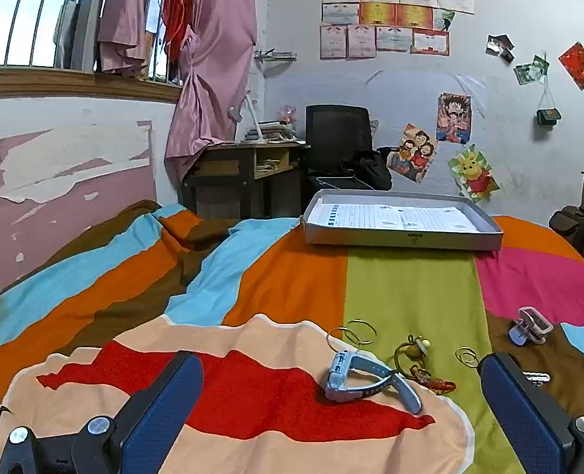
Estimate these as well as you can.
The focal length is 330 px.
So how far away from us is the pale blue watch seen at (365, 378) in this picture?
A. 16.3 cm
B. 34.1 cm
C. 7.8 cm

B

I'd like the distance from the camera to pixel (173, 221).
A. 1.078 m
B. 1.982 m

A

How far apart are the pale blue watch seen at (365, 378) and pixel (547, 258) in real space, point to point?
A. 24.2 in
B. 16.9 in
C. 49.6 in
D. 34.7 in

B

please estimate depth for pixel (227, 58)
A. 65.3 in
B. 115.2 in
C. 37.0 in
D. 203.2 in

A

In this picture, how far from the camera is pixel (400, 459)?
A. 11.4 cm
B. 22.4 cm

B

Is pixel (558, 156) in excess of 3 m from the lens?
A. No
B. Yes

A

